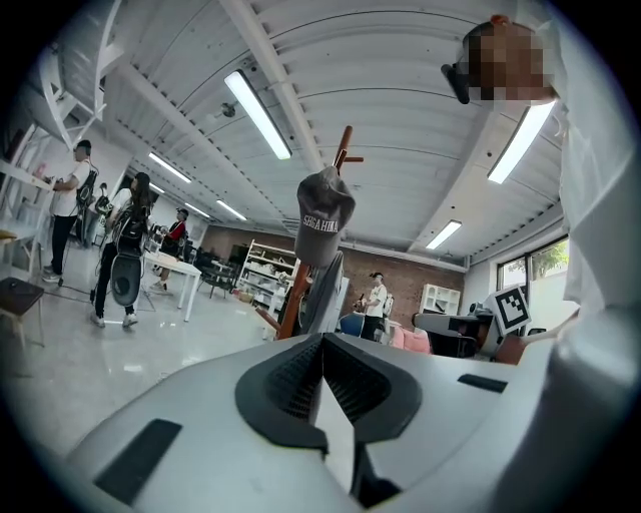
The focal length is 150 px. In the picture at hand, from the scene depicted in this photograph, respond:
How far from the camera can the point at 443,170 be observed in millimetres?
1560

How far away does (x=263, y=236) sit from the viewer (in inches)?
216.54

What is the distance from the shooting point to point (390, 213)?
2.977 meters

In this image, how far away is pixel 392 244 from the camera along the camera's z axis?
444.3 cm

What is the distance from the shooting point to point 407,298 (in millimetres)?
3927

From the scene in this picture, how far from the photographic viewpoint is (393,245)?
450.3 centimetres

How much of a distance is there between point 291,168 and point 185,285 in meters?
2.729

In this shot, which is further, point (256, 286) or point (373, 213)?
point (256, 286)

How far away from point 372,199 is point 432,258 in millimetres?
2814

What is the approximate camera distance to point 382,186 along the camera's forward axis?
2.330 meters

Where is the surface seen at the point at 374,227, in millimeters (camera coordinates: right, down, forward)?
(1389, -765, 3799)

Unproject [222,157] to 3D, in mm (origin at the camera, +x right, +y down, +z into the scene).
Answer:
(-1961, -1998, 2417)

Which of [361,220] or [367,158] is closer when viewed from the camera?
[367,158]

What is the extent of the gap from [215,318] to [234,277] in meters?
3.022

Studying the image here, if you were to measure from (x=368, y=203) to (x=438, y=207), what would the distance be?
4.297ft

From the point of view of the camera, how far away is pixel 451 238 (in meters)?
2.911

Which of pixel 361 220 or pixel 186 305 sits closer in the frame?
pixel 186 305
